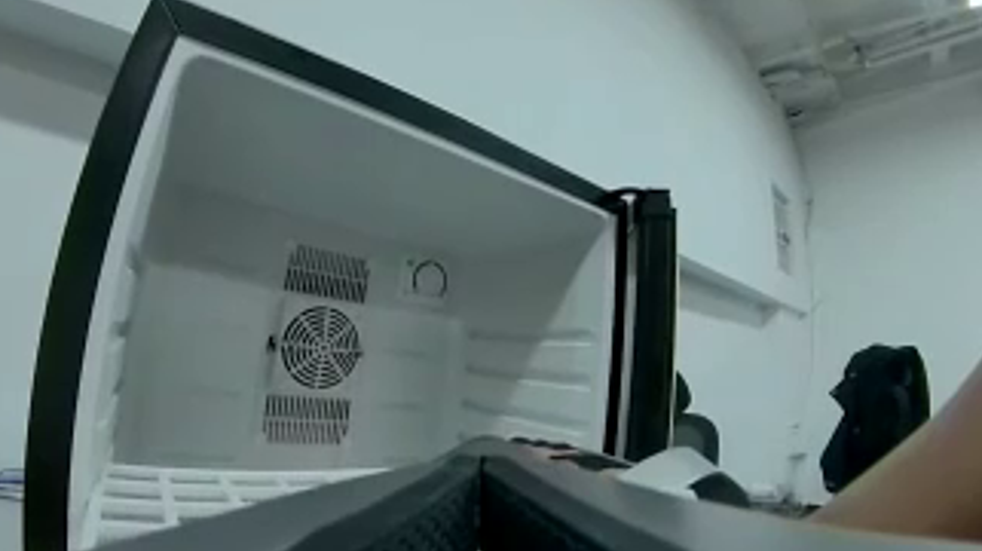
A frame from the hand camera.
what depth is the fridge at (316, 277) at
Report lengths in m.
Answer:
0.46 metres
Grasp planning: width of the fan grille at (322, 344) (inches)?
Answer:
3 inches
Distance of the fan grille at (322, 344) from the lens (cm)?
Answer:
45 centimetres
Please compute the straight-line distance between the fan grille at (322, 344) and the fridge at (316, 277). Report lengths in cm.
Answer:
7 centimetres
